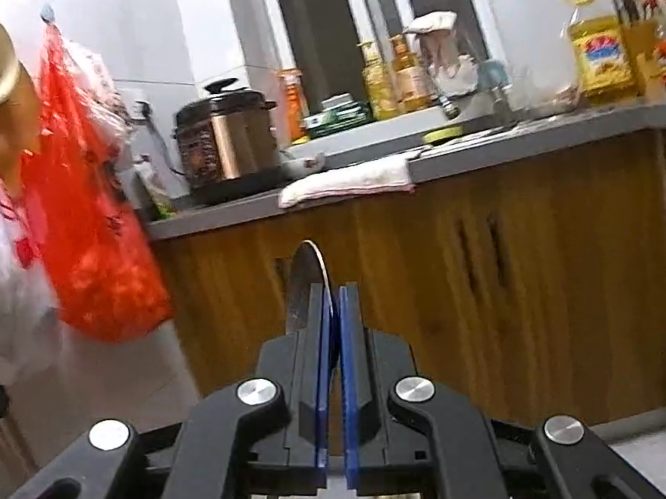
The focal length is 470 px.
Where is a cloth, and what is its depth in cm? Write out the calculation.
Pixel: (375, 175)
Opposite edges: (282, 189), (408, 171)
Size in pixels = √((408 − 282)² + (189 − 171)²) = 127 px
Actual size ≈ 26.1 cm
Depth = focal length × actual size / size in pixels = 470 × 26.1 / 127 = 96.6 cm
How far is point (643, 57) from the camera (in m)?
1.02
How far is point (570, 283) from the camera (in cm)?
84.0
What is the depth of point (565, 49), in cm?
121.9
